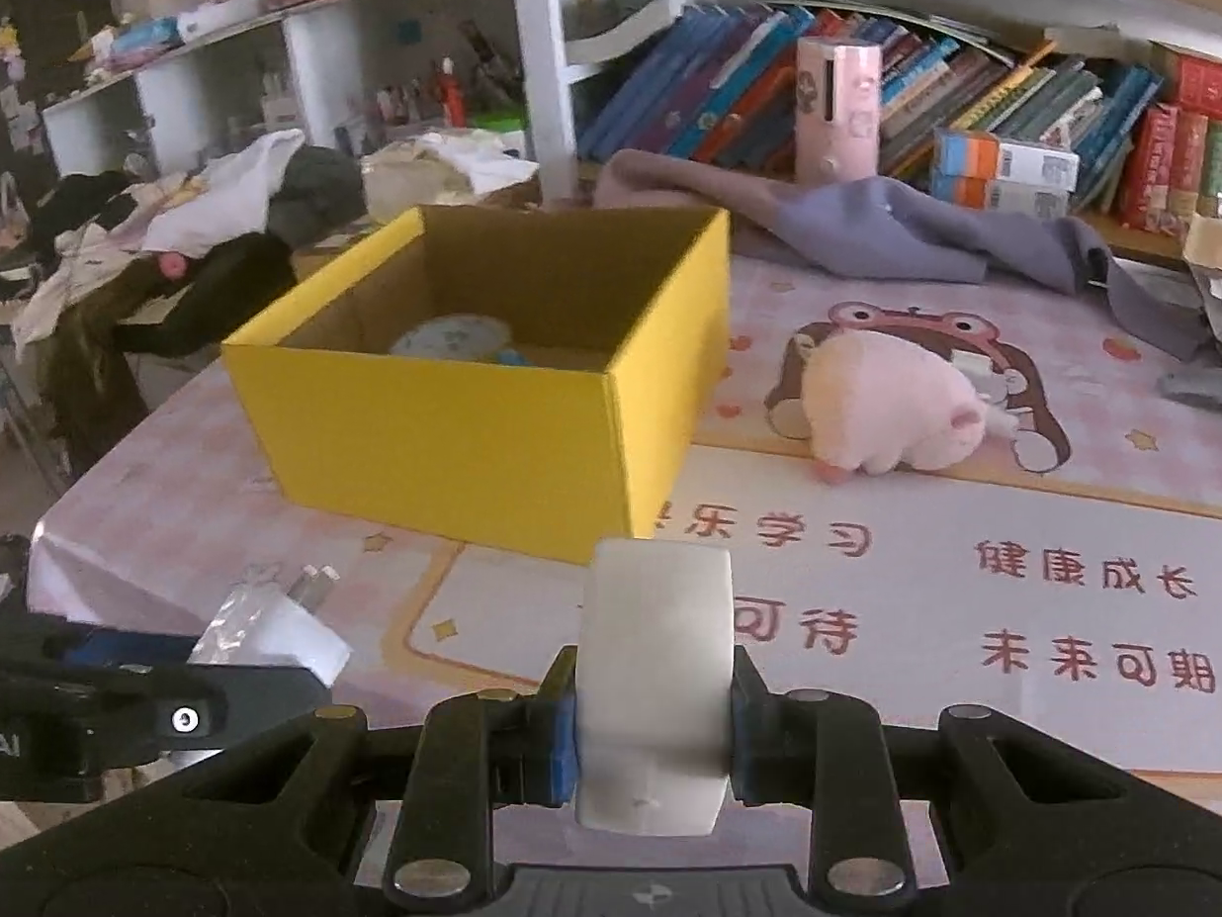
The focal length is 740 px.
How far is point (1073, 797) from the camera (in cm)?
6.8
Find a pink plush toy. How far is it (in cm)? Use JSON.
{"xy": [890, 412], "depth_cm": 38.7}
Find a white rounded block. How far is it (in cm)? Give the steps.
Position in the image: (656, 680)
Edges: (575, 684), (730, 692)
Apparent span = √((730 − 575)² + (692 − 684)²) = 155 px
True span ≈ 2.4 cm
Distance from the camera = focal length × true span / apparent span = 740 × 2.4 / 155 = 11.5 cm
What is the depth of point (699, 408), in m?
0.464
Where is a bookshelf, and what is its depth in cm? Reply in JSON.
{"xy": [971, 98], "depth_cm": 63.8}
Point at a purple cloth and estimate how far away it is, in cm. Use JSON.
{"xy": [890, 225], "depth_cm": 60.0}
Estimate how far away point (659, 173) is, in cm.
67.0
